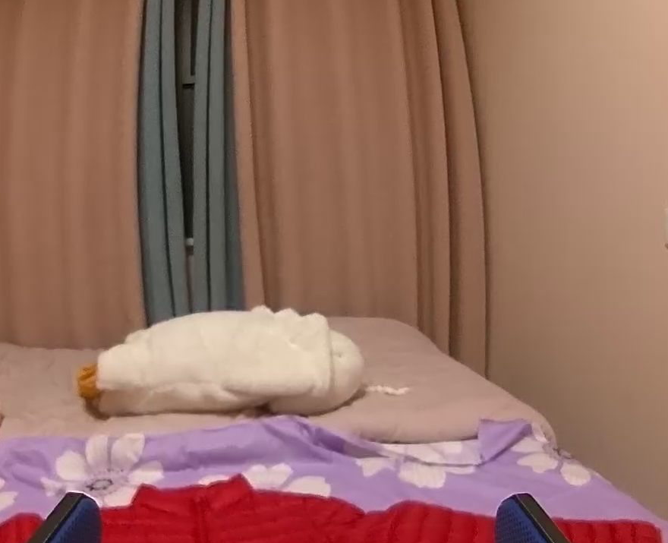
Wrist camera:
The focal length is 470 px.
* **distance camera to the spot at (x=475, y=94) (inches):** 64.0
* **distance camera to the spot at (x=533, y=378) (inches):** 53.4
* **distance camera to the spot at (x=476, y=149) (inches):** 63.4
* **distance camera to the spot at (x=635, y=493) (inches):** 34.0
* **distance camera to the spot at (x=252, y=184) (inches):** 57.8
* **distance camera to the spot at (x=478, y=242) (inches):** 63.5
